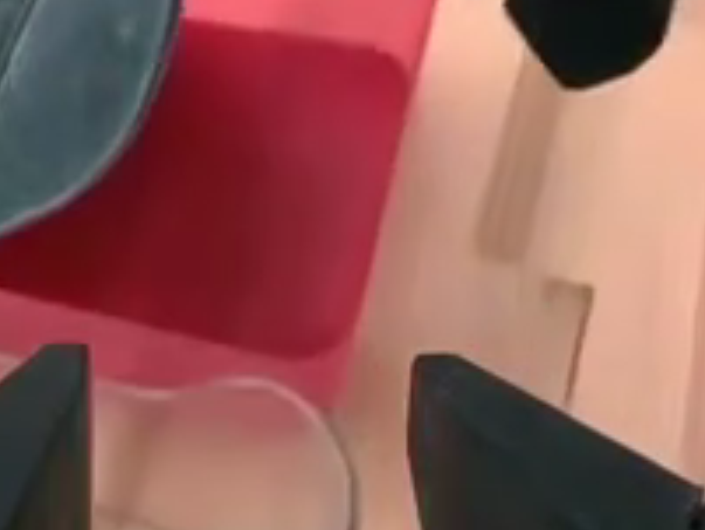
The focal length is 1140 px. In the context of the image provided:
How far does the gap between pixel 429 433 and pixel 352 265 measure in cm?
28.0

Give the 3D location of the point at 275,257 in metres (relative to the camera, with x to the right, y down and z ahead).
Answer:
(-0.027, -0.003, 0.382)

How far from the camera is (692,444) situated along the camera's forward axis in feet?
1.234

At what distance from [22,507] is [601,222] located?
14.31 inches

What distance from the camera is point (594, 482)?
8.2 cm

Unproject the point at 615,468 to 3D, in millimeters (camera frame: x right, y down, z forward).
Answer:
(18, 14, 84)

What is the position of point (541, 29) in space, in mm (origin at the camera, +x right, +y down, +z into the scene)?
(42, -55, 271)

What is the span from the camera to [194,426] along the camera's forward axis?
1.223 ft

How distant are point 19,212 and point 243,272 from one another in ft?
0.308

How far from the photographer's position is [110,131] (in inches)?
11.24

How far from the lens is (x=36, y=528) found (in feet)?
0.240

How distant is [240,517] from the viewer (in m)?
0.358

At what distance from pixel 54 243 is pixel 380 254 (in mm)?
114

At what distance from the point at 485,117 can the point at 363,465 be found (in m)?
0.146

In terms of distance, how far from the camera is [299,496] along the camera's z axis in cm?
36.3

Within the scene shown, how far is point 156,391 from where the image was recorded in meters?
0.379

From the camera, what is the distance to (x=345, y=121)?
0.415 m

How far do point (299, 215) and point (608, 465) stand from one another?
31.1cm
